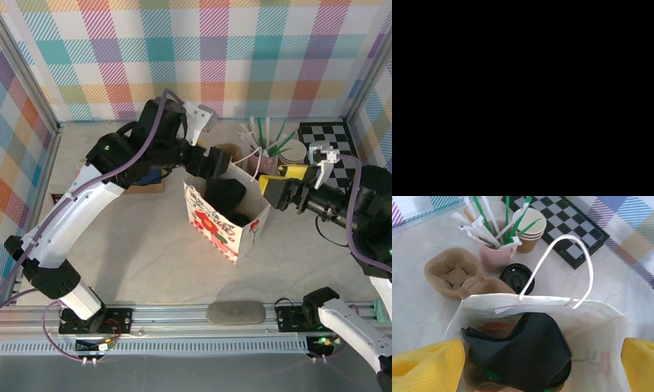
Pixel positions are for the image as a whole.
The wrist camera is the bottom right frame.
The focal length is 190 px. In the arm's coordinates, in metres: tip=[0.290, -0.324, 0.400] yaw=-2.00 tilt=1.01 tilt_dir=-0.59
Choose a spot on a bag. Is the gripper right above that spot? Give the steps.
Bag: at (601, 344)
Going straight down, the gripper lands at: (499, 379)
Gap right in the picture ≈ 0.145 m
Gap up in the picture ≈ 0.044 m
Picture right, in the arm's axes = (cos(yaw), sin(yaw)) = (cos(-2.00), sin(-2.00)) = (-0.416, -0.909)
Picture up, in the arm's axes = (-sin(yaw), cos(yaw)) = (0.909, -0.416)
Move = gap right × picture right + gap up × picture up = 0.145 × (-0.416, -0.909) + 0.044 × (0.909, -0.416) = (-0.020, -0.150) m
Target = tip + move = (0.290, -0.324) + (-0.020, -0.150) = (0.270, -0.474) m
Distance to move = √((-0.020)² + (-0.150)²) = 0.151 m
Lined up (within 0.02 m)? 0.151 ≥ 0.02, so no
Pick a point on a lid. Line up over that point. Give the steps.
Lid: at (517, 277)
Going straight down, the gripper lands at: (499, 379)
Gap right in the picture ≈ 0.021 m
Gap up in the picture ≈ 0.242 m
Picture right, in the arm's axes = (cos(yaw), sin(yaw)) = (cos(-2.00), sin(-2.00)) = (-0.416, -0.909)
Picture up, in the arm's axes = (-sin(yaw), cos(yaw)) = (0.909, -0.416)
Move = gap right × picture right + gap up × picture up = 0.021 × (-0.416, -0.909) + 0.242 × (0.909, -0.416) = (0.211, -0.120) m
Target = tip + move = (0.290, -0.324) + (0.211, -0.120) = (0.501, -0.444) m
Distance to move = √(0.211² + (-0.120)²) = 0.243 m
Lined up to begin with (within 0.02 m)? 0.243 ≥ 0.02, so no
